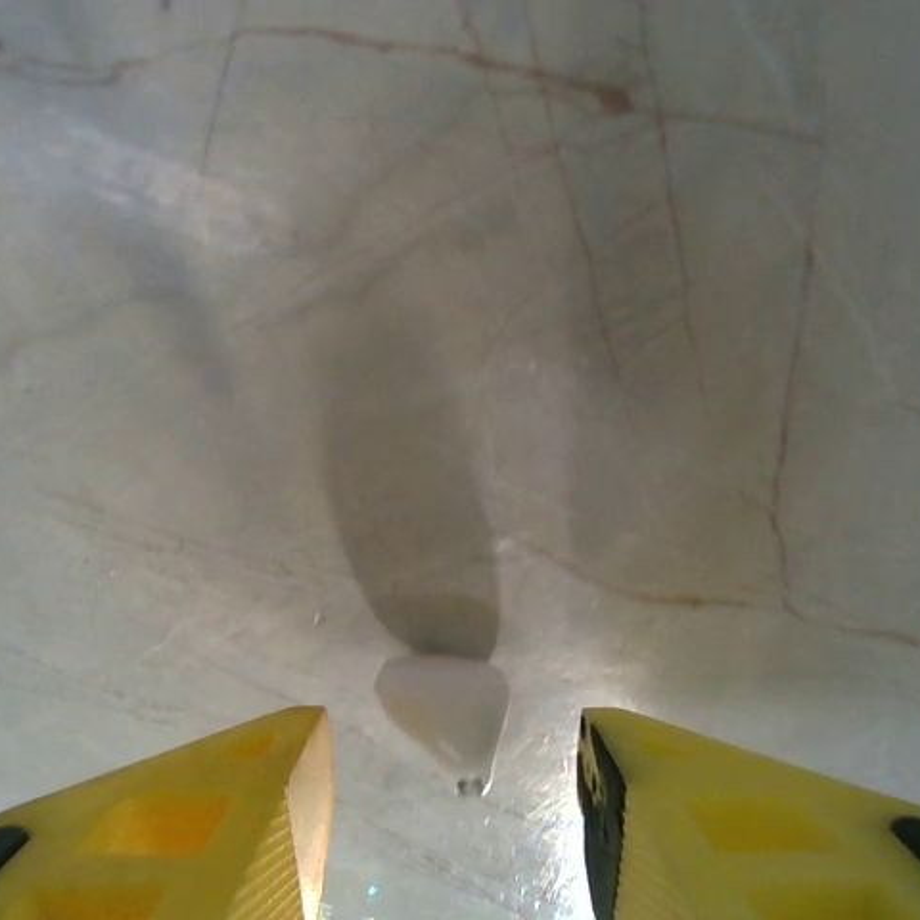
[request] What depth would a depth sensor at the camera report for the tiny white plastic earbud located at (x=441, y=706)? A rough figure will do. Tell me briefly.
[reply] 4 inches or so.
